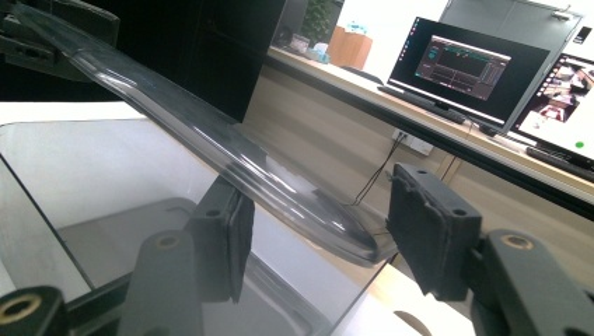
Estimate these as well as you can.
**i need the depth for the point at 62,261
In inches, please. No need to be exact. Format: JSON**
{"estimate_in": 5}

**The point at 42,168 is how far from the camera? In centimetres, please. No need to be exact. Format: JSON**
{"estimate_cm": 22}

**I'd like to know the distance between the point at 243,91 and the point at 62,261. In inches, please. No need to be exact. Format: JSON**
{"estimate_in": 50}

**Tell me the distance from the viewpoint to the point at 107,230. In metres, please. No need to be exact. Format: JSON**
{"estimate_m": 0.27}

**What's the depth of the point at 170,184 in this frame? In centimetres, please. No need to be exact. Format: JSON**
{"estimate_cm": 33}

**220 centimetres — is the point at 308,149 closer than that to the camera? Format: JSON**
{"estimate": true}

